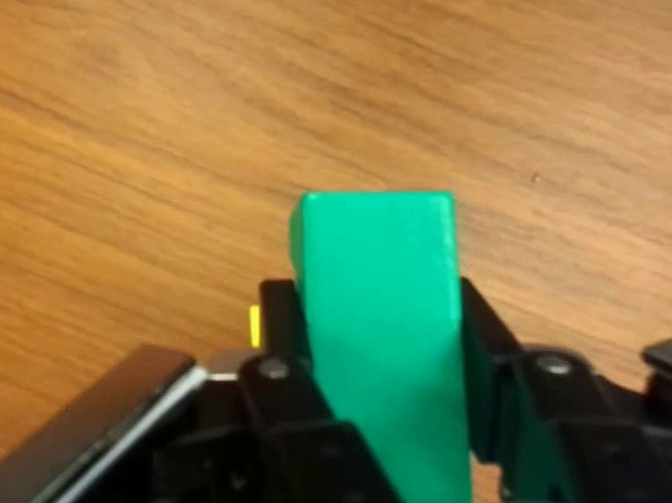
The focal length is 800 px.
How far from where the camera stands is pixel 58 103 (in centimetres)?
25.2

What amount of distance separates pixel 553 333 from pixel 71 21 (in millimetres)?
186

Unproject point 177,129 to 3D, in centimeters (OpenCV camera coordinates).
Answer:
(-5.2, -4.0, 25.6)

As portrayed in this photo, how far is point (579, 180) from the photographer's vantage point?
0.267 metres

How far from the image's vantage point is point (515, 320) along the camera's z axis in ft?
0.850

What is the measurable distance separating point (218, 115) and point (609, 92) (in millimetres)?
128

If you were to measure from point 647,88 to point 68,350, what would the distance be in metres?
0.205

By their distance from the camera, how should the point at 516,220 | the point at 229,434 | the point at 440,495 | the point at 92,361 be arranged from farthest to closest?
the point at 516,220, the point at 92,361, the point at 440,495, the point at 229,434

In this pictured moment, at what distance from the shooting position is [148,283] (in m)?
0.248

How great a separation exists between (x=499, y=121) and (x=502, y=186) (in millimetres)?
22

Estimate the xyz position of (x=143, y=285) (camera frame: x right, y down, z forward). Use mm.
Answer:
(-61, 11, 248)

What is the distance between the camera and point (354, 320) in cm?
15.4

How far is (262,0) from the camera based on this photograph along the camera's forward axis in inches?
10.40

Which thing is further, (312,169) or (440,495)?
(312,169)

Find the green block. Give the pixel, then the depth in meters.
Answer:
(381, 285), 0.156 meters

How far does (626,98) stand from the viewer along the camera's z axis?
0.892ft

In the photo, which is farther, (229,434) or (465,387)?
(465,387)

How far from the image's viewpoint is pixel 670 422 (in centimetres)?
13.4
